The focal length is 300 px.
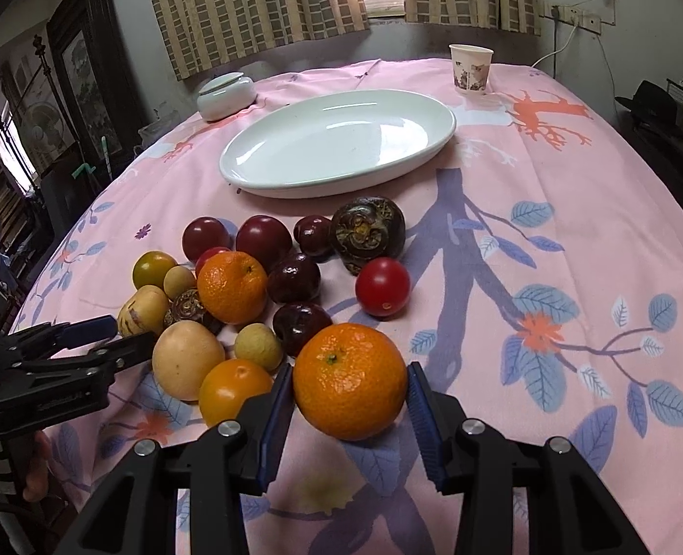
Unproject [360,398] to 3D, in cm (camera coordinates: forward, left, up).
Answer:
(9.4, -0.6, -4.0)

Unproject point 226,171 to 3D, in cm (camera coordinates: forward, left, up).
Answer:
(27.6, 11.6, 10.8)

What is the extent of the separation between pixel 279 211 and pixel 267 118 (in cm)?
19.4

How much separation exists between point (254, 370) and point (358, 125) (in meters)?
0.319

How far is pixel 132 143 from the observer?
126.9 cm

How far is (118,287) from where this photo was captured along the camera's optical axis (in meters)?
0.243

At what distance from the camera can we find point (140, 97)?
121.0 centimetres

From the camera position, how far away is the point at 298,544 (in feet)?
0.269

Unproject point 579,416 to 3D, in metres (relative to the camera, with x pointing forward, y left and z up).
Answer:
(0.098, -0.113, -0.065)

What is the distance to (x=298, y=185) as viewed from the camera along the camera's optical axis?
217mm

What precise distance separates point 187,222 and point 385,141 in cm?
22.7

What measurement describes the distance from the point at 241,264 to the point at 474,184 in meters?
0.195

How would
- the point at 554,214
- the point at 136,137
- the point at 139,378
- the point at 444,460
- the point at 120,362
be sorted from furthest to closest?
the point at 136,137, the point at 554,214, the point at 139,378, the point at 120,362, the point at 444,460

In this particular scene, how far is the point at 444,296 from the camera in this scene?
0.168 metres

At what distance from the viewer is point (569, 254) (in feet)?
0.535

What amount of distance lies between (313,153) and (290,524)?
0.323m

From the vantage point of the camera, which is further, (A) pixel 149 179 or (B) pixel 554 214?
(A) pixel 149 179

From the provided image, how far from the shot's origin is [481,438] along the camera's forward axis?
2.52 inches

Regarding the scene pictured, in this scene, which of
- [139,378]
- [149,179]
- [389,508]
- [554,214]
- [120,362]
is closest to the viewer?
[389,508]

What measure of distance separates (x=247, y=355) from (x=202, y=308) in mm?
52

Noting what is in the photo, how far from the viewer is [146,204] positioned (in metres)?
0.353

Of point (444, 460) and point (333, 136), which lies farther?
point (333, 136)

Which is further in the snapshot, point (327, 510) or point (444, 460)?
point (327, 510)
